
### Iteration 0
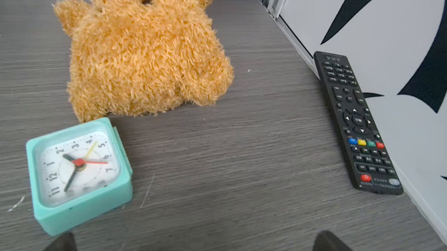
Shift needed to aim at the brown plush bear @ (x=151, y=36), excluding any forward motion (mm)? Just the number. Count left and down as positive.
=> [32, -49]

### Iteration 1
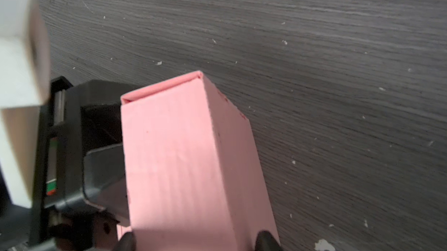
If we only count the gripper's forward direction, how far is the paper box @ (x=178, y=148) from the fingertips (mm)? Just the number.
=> 13
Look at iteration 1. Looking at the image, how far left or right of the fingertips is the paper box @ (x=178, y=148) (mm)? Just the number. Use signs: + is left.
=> 6
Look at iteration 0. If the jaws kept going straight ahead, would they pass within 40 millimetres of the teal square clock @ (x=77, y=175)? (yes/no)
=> No
